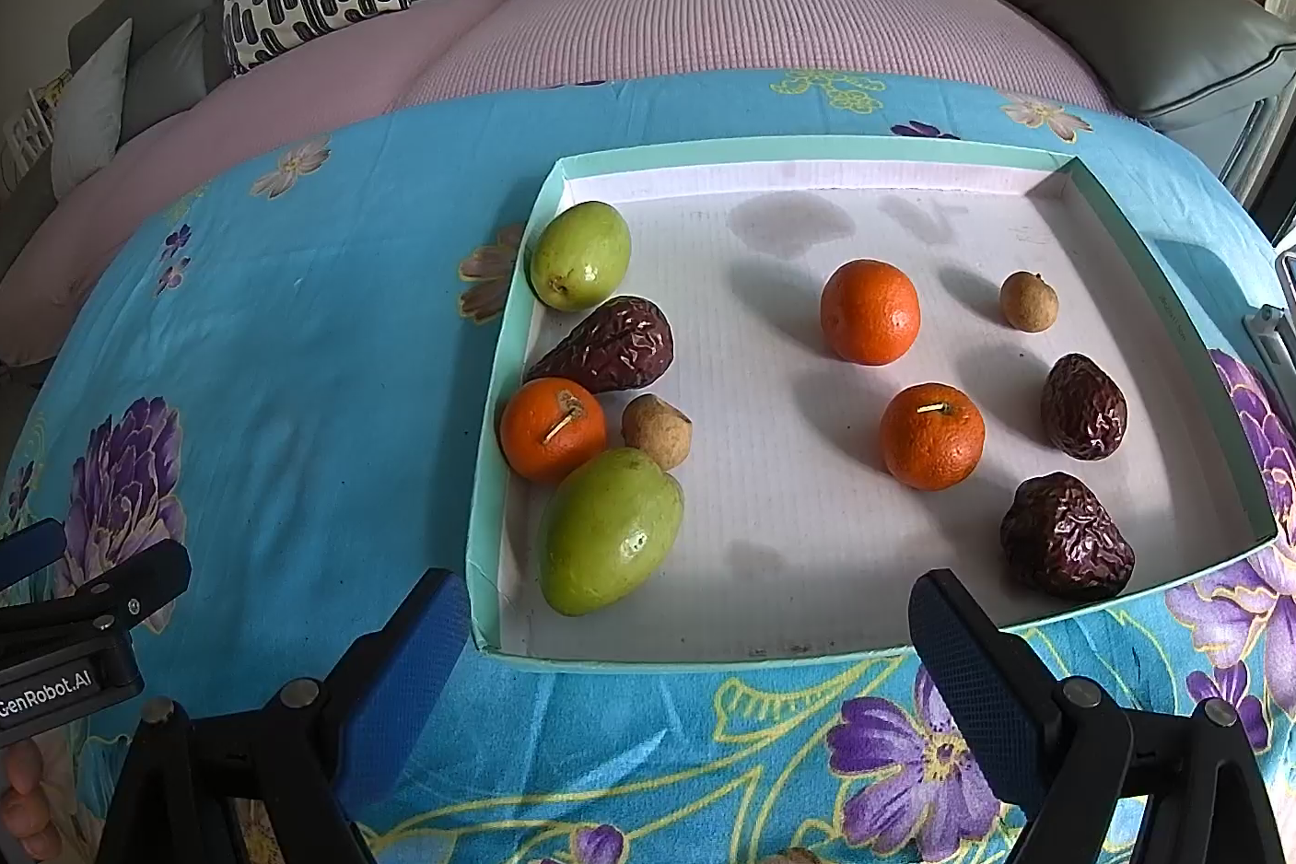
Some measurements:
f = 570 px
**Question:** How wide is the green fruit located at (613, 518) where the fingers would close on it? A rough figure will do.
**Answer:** 5 cm.

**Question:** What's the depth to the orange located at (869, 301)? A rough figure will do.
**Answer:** 18 cm.

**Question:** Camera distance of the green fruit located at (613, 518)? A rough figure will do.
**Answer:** 15 cm.

